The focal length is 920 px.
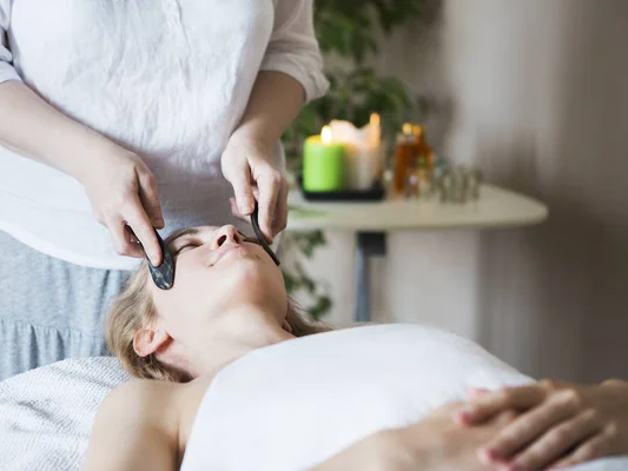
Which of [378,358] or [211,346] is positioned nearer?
[378,358]

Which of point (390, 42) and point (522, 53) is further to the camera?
point (390, 42)

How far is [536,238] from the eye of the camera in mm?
2797

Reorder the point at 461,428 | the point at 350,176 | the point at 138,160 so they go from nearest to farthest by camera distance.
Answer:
1. the point at 461,428
2. the point at 138,160
3. the point at 350,176

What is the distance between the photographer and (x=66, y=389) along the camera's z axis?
123 cm

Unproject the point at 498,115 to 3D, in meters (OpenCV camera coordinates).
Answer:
(0.57, -0.37, 2.86)

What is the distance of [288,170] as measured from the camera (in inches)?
120

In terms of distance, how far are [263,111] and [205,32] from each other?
170mm

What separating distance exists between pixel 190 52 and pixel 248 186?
203mm

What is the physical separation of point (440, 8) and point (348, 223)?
3.99 ft

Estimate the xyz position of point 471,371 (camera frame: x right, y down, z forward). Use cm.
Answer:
(16, 14, 96)

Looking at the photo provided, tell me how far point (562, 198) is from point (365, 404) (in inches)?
74.9

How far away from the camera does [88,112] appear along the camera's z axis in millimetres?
1260

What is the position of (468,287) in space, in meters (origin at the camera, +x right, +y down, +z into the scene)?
(0.52, 0.18, 3.12)

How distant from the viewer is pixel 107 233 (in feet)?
4.23

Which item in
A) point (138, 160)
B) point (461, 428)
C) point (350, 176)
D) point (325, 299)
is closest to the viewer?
point (461, 428)

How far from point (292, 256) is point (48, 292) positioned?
2303mm

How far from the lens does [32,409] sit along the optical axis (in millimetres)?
1208

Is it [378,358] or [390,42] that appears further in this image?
[390,42]

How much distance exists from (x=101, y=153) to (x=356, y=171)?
1.38 metres

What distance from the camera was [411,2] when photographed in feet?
10.2

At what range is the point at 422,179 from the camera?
2577mm

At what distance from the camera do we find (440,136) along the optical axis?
10.5 ft
